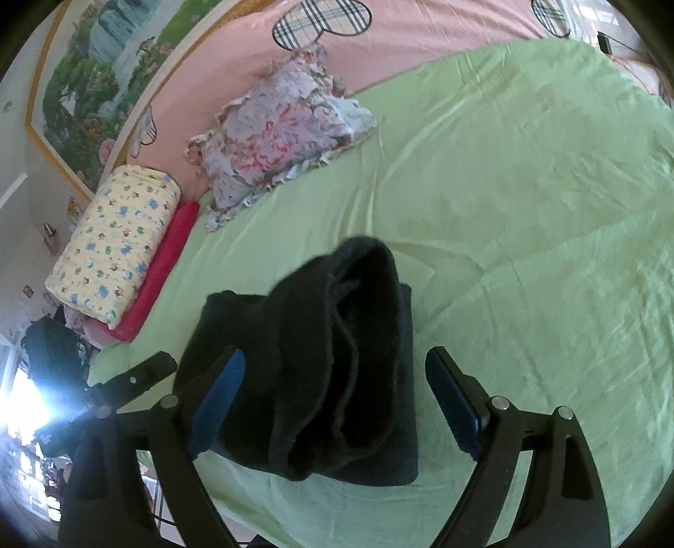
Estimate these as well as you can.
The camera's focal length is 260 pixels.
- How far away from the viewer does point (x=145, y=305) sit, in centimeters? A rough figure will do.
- It's about 55 cm away.
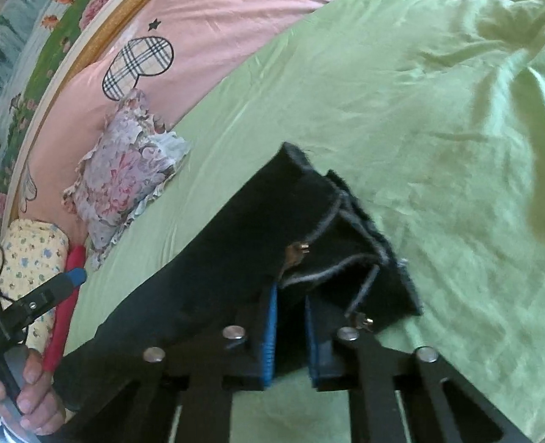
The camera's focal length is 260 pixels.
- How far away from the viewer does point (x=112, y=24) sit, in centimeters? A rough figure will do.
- It's about 53 cm away.
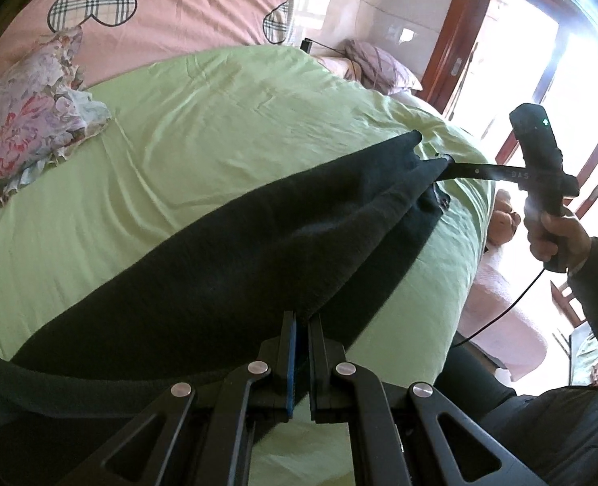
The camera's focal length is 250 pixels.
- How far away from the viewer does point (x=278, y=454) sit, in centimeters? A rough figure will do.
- It's about 12 cm away.
